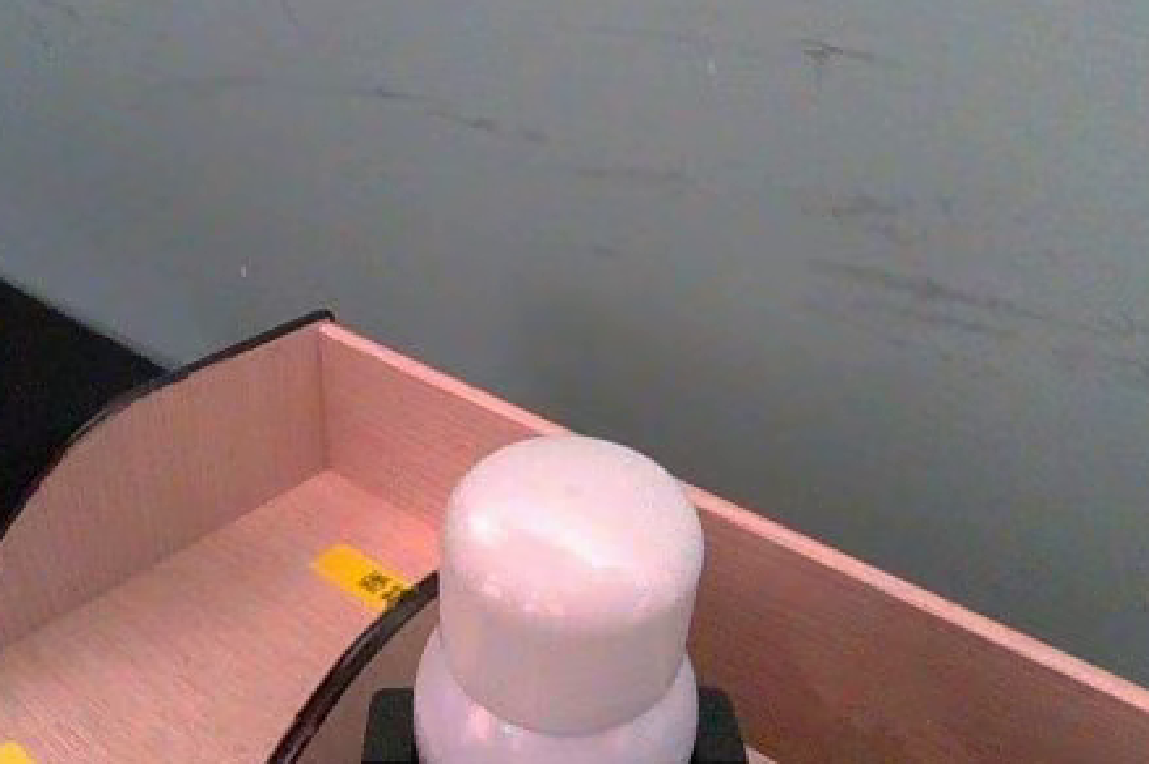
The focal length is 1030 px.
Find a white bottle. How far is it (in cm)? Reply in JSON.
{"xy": [556, 705], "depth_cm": 13.3}
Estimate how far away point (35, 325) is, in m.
0.616
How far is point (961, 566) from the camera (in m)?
0.315
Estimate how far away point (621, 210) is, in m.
0.343
